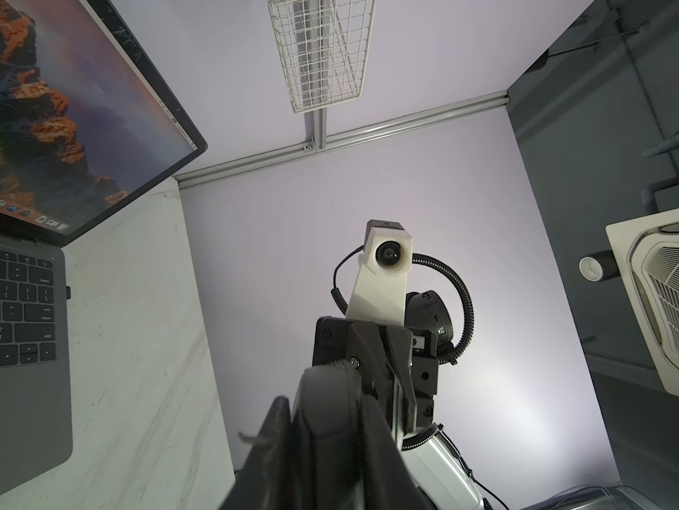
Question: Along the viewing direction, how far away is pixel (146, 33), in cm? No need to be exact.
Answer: 38 cm

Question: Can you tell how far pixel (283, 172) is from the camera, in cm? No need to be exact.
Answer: 79 cm

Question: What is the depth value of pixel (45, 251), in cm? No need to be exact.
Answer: 30 cm

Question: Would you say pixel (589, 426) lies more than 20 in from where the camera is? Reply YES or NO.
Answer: YES

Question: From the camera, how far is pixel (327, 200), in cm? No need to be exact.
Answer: 79 cm

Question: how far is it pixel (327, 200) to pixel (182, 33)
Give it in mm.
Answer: 465 mm

